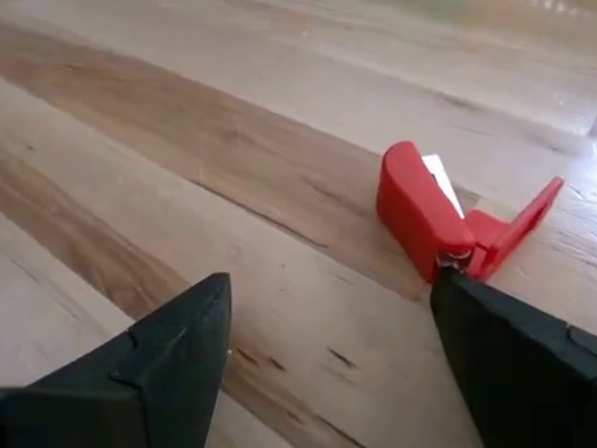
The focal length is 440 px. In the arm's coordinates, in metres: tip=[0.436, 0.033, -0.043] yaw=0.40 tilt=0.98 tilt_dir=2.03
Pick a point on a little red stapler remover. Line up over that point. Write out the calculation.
Little red stapler remover: pixel (441, 216)
Where the gripper would land: (341, 290)
Offset right in the picture: about 0.024 m
Offset up in the picture: about 0.010 m
Picture right, in the arm's axes = (cos(yaw), sin(yaw)) = (cos(0.40), sin(0.40)) = (0.921, 0.389)
Picture up, in the arm's axes = (-sin(yaw), cos(yaw)) = (-0.389, 0.921)
Move = offset right * picture right + offset up * picture up = 0.024 * (0.921, 0.389) + 0.010 * (-0.389, 0.921) = (0.018, 0.019) m
Goal = tip + move = (0.436, 0.033) + (0.018, 0.019) = (0.454, 0.052) m
Length of the move = sqrt(0.018^2 + 0.019^2) = 0.026 m
Lined up already (within 0.02 m)? 0.026 >= 0.02, so no
